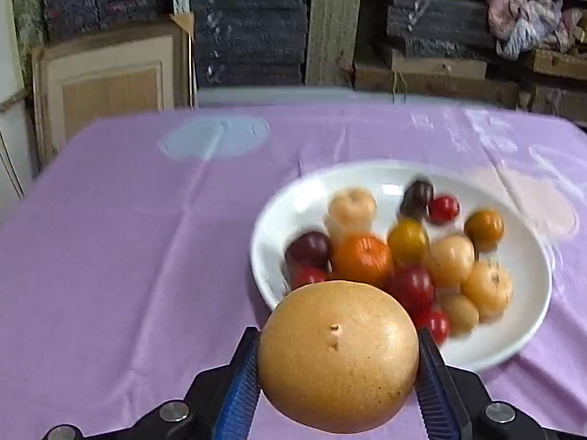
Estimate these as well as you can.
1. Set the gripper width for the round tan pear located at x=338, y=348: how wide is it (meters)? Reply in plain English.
Somewhere near 0.041 m.
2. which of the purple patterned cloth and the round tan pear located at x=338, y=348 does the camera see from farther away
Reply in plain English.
That's the purple patterned cloth.
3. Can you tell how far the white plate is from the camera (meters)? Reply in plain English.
Approximately 0.372 m.
